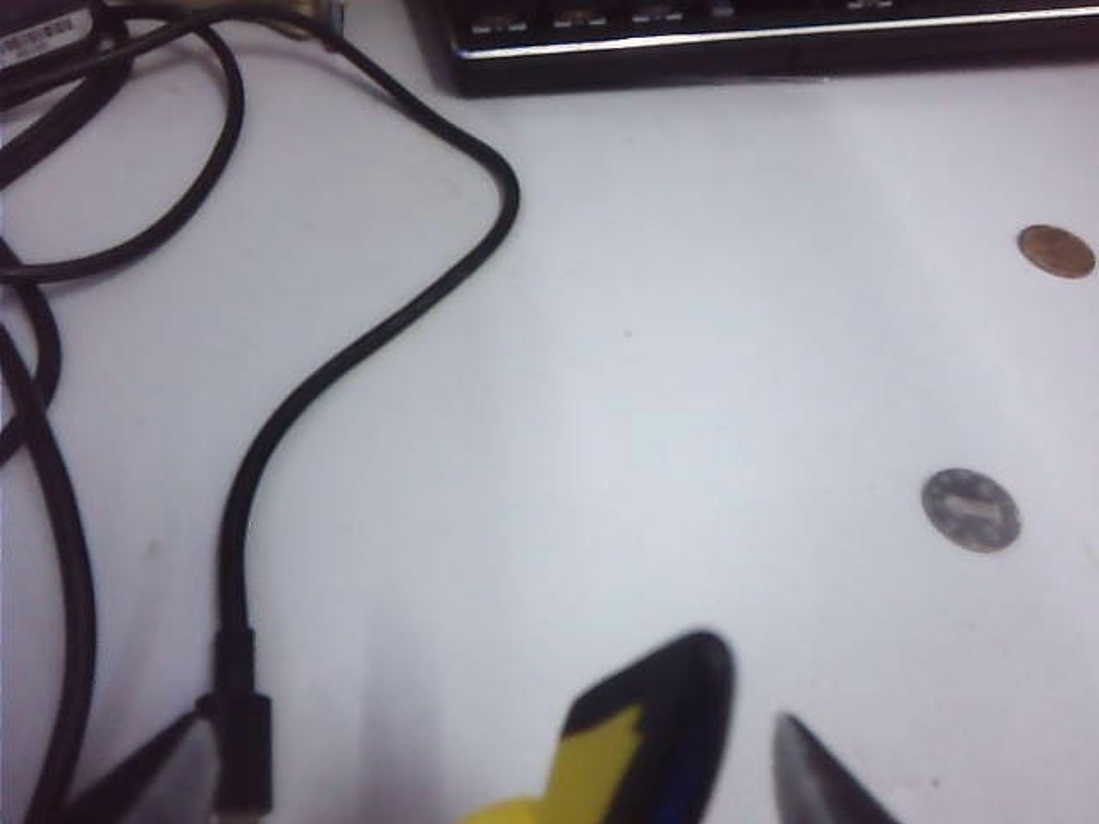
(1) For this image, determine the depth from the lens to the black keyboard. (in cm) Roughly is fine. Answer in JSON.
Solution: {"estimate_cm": 22}
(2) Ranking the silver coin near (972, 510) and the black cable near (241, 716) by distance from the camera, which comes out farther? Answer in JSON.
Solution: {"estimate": "silver coin"}
